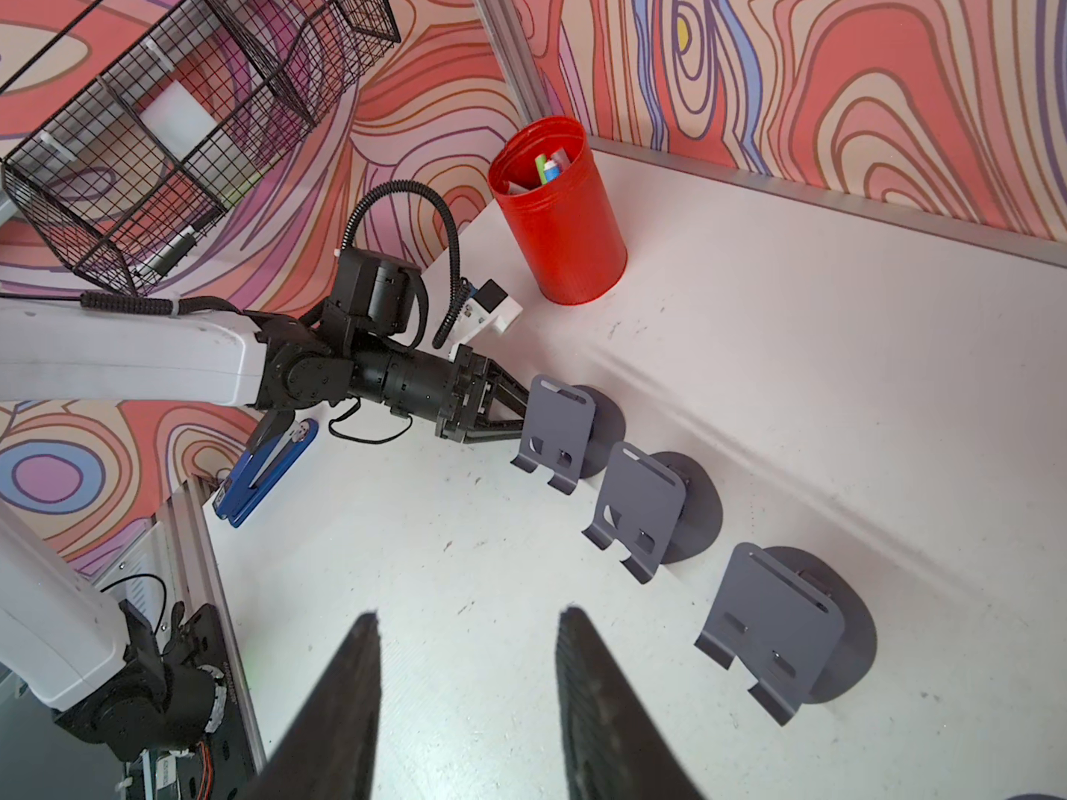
Prompt: Quick check: width of the dark grey phone stand at (x=789, y=618)?
Response: 4.1 inches

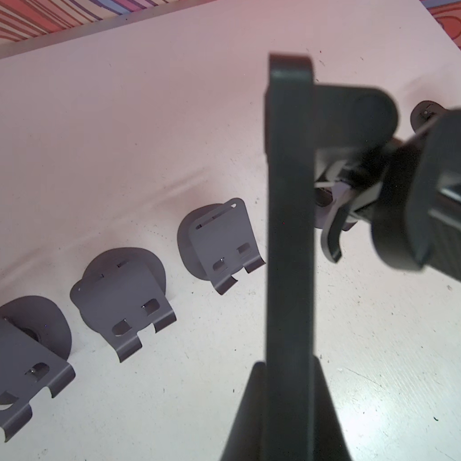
Prompt: Quick check: width of the grey stand at (x=119, y=292)?
Response: 3.6 inches

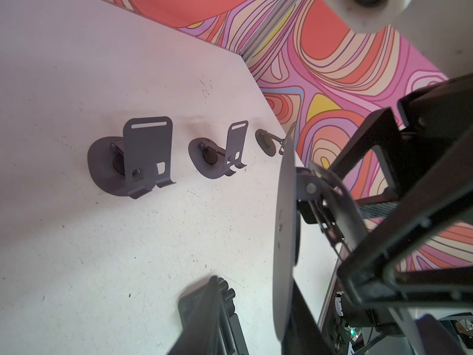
Prompt: Quick check: width of the grey phone stand at (x=128, y=176)?
Response: 3.8 inches

